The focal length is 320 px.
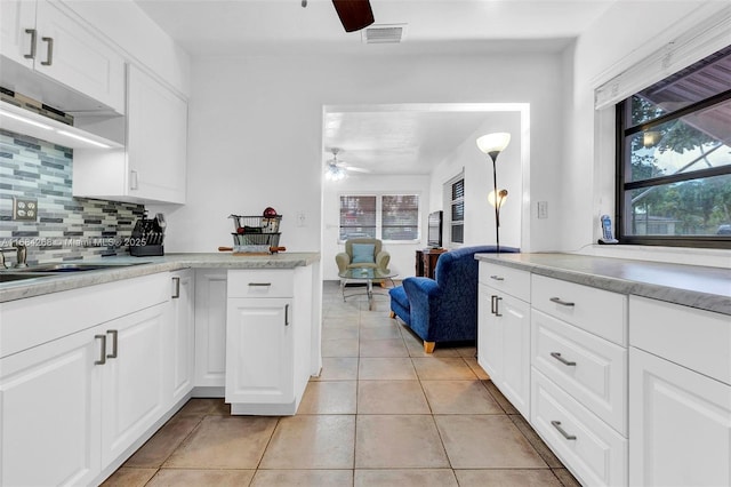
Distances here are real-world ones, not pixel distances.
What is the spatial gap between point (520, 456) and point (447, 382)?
2.50 ft

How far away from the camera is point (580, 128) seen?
2.19 meters

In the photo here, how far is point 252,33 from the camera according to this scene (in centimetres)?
210

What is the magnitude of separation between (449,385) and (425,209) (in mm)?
5312

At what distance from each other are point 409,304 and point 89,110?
282 centimetres

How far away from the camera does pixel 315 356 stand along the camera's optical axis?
231cm

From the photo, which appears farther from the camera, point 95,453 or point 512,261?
point 512,261

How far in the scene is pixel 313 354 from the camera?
2307mm

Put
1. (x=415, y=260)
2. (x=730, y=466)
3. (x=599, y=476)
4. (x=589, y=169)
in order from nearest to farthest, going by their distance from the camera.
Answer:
1. (x=730, y=466)
2. (x=599, y=476)
3. (x=589, y=169)
4. (x=415, y=260)

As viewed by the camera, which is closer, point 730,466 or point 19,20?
point 730,466

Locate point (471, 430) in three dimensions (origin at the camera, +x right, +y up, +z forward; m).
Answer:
(0.55, -0.97, 1.68)

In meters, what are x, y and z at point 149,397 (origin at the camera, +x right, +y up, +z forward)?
(-1.01, -0.71, 1.51)

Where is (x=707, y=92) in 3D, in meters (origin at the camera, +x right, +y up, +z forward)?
(1.58, 0.70, 1.50)

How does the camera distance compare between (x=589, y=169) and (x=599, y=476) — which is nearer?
(x=599, y=476)

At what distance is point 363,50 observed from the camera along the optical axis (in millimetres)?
2266

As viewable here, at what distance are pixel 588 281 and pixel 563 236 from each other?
140cm

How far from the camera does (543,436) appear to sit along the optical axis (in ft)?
4.67

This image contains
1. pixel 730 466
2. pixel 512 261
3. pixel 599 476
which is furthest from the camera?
pixel 512 261

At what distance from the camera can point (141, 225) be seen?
2.12m

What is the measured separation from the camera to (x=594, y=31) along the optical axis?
79.3 inches

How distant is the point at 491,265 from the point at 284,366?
4.41 ft

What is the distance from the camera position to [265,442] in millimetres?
1576

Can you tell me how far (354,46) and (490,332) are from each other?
2.09 meters
